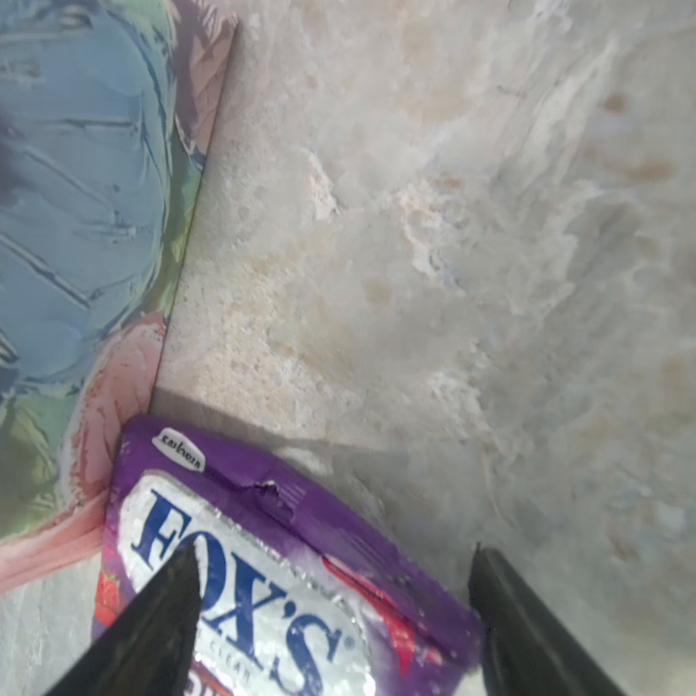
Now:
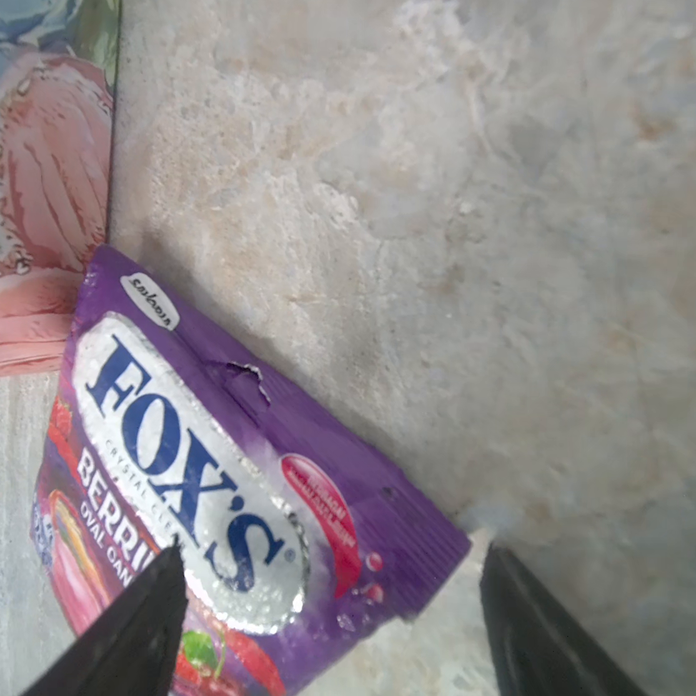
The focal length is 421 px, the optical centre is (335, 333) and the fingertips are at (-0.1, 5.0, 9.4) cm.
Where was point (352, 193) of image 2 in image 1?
[379, 496]
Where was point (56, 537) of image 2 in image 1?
out of view
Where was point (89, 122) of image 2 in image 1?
[145, 355]
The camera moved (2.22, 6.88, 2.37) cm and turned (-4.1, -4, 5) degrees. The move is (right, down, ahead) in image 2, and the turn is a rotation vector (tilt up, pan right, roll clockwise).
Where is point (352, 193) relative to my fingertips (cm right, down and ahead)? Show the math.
In image 1: (379, 496)
Lens distortion: small
Corrected for the turn = (379, 496) rotated by (4.1, 4, -5) degrees = (420, 458)
Shift in y = 458 - 193 = 265 px
Pixels from centre = 458 - 333 = 125 px
Depth = (focal length * move down - pixels from centre * move ahead) / shift = (421 * 6.88 - 125 * 2.37) / 265 = (2896.48 - 296.25) / 265 = 2600.23 / 265 = 9.8 cm
Right of the camera: about 0.4 cm
Down from the camera: about -3.1 cm
Offset = (right, down, depth) - fingertips = (0.4, -3.1, 9.8) - (-0.1, 5.0, 9.4) = (0.5, -8.1, 0.4) cm
If I closed now, would that point be between the fingertips? no
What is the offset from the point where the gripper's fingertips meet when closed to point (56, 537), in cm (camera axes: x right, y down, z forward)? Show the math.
In image 1: out of view, so can't triangulate
Depth: about 14.9 cm
Right of the camera: about -9.9 cm
Down from the camera: about 6.8 cm
Offset = (right, down, depth) - fingertips = (-9.9, 6.8, 14.9) - (-0.1, 5.0, 9.4) = (-9.8, 1.8, 5.5) cm
If I closed now, would that point be between the fingertips? no
